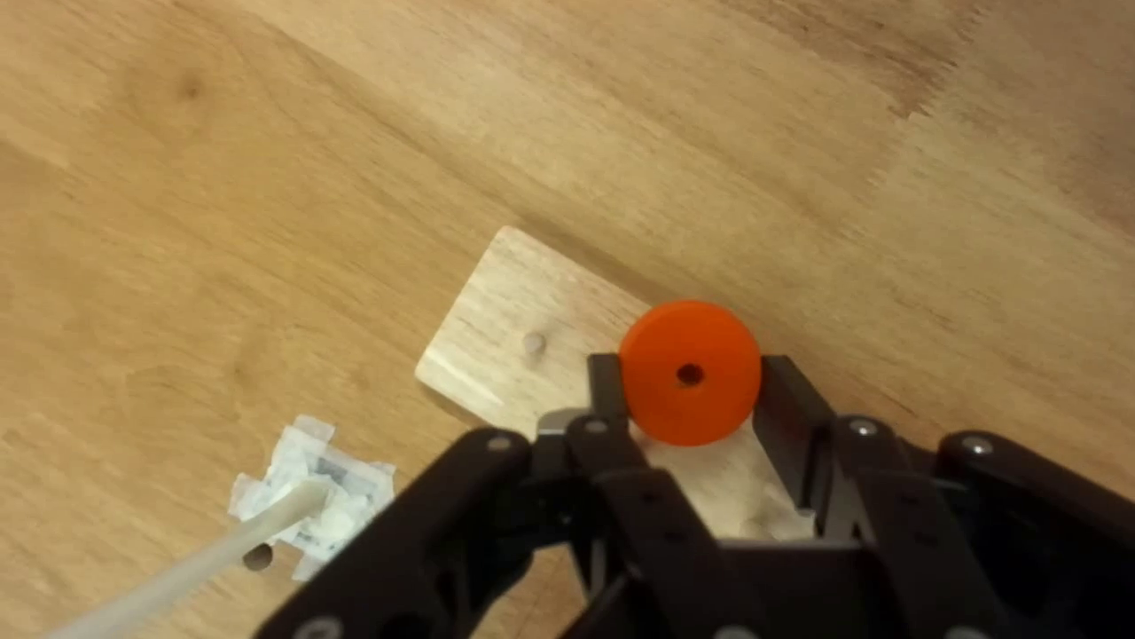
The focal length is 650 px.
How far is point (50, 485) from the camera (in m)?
0.202
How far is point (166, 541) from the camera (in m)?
0.200
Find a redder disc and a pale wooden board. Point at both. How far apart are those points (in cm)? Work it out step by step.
Redder disc: at (687, 349), depth ≈ 16.4 cm
Pale wooden board: at (529, 294), depth ≈ 19.3 cm
Difference across the image ≈ 4.4 cm
Depth difference = 19.3 − 16.4 = 2.9 cm
Distance = √(difference across the image² + depth difference²) = √(4.4² + 2.9²) = 5.3 cm
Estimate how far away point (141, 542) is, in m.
0.200
